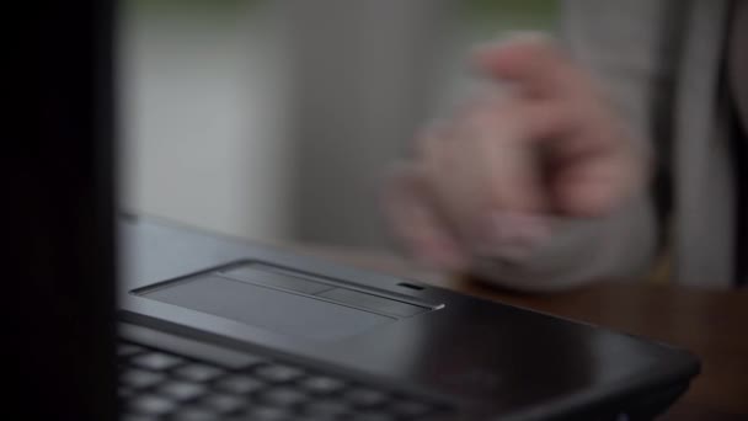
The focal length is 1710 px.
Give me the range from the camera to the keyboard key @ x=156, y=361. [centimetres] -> I'd estimate 55.1 cm.
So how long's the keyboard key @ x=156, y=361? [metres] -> Approximately 0.017 m.
